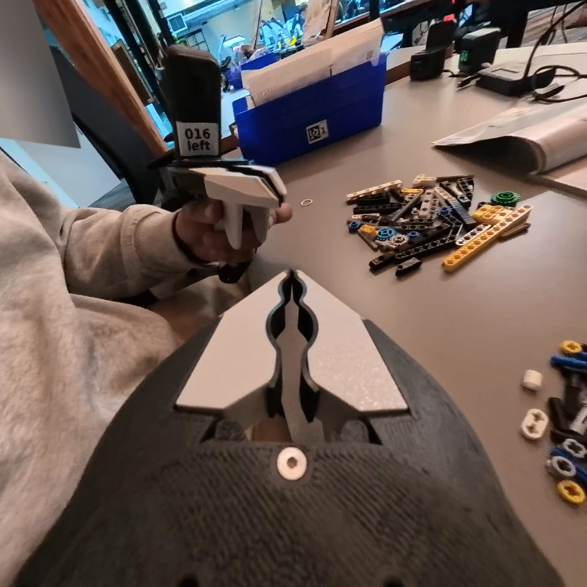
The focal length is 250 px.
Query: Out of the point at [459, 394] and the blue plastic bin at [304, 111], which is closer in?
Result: the point at [459, 394]
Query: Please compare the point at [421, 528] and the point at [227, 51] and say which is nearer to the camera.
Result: the point at [421, 528]
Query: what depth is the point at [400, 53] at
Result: 829 mm
